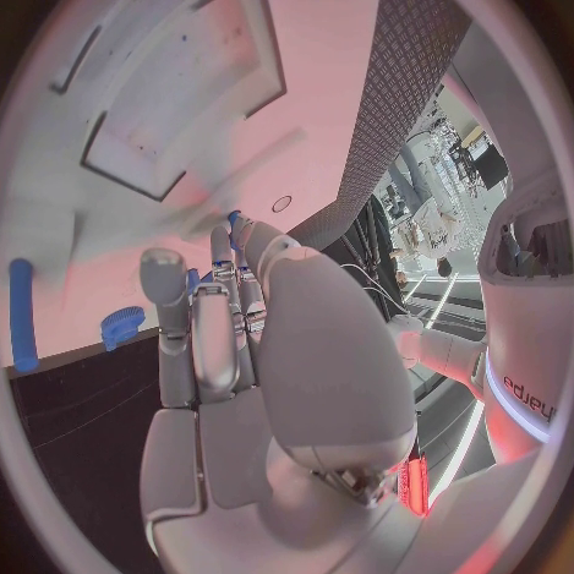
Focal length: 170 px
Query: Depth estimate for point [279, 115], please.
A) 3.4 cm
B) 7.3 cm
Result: B)
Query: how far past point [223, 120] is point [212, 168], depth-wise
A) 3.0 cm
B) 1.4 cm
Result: A)
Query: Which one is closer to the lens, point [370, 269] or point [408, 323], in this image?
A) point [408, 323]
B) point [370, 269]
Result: A)
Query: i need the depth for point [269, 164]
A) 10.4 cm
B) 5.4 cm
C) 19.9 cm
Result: A)
